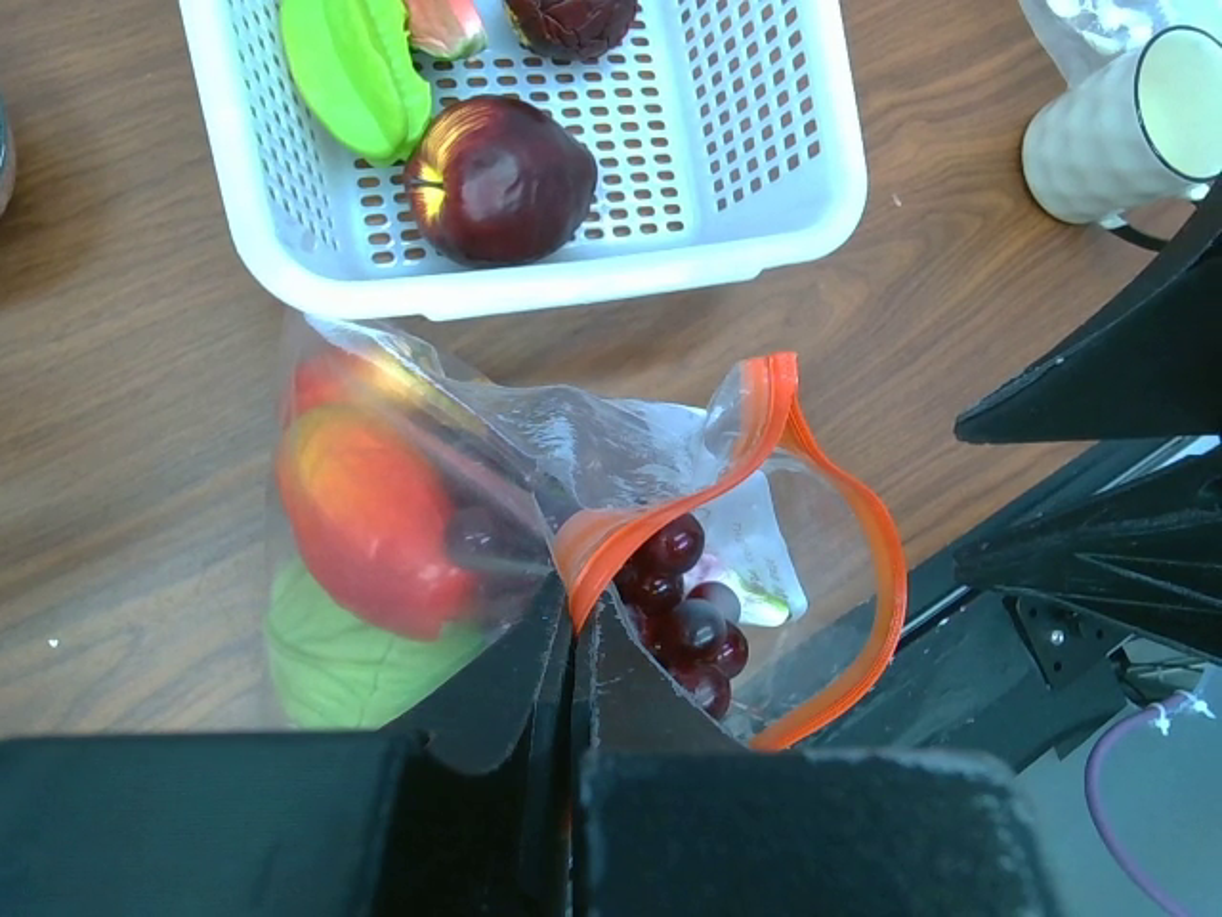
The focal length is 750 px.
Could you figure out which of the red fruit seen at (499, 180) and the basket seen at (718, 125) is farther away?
The basket.
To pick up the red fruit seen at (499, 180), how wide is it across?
0.076 m.
